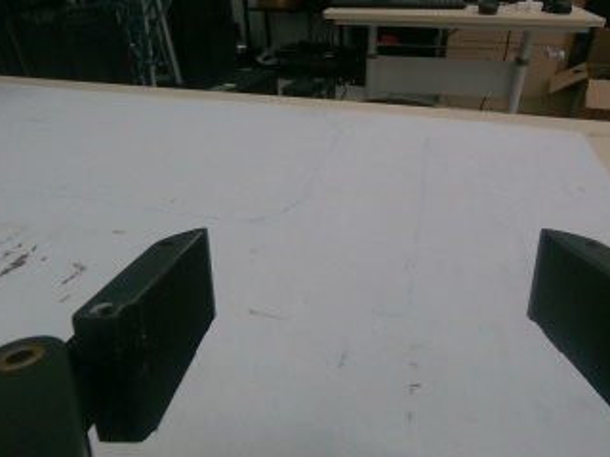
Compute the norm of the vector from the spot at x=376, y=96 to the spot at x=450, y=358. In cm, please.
170.8 centimetres or so.

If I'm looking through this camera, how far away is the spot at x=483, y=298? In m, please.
Roughly 0.179 metres.

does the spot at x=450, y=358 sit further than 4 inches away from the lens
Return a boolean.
true

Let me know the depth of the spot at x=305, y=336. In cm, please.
Approximately 16.7 centimetres.

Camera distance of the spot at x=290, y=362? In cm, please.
Somewhere near 15.7 centimetres.

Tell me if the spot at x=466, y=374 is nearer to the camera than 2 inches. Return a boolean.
false

